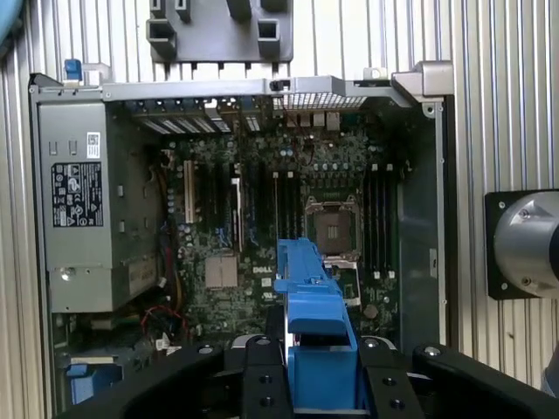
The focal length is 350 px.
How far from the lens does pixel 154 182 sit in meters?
0.468

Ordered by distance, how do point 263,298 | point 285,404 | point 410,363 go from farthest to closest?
point 263,298 > point 410,363 > point 285,404

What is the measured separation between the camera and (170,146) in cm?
49.5

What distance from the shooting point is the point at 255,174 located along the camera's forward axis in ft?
1.631

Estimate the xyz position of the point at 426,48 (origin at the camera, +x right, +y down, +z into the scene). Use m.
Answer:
(0.220, -0.248, 0.512)

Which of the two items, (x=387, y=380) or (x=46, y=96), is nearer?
(x=387, y=380)

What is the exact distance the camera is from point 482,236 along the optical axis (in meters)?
0.531

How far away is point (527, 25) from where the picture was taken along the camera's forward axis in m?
0.512

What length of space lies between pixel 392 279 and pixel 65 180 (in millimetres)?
434

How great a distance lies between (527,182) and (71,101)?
24.43 inches

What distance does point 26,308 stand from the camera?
53.6 centimetres

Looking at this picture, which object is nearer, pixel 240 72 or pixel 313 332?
pixel 313 332

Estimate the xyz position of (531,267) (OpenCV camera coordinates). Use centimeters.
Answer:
(34.8, 7.3, 47.2)

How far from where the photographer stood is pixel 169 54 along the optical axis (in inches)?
19.61

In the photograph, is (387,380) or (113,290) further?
(113,290)

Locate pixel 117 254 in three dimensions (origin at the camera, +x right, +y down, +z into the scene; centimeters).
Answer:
(-17.1, 4.2, 36.4)

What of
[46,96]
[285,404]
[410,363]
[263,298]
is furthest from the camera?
[263,298]

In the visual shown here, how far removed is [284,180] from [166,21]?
0.268m

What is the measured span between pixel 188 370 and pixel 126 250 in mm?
320

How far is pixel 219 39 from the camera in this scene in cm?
50.3

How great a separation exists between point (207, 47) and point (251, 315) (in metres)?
0.398

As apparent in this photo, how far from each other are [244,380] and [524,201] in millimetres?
561

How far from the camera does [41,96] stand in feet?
1.114
